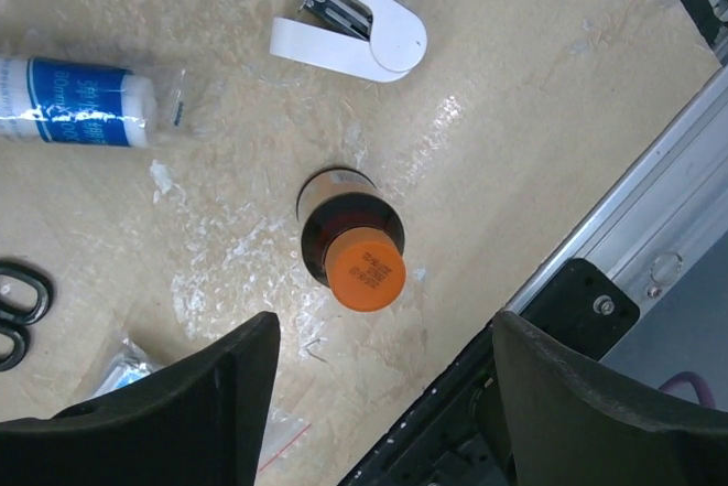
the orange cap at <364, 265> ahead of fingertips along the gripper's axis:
3 cm
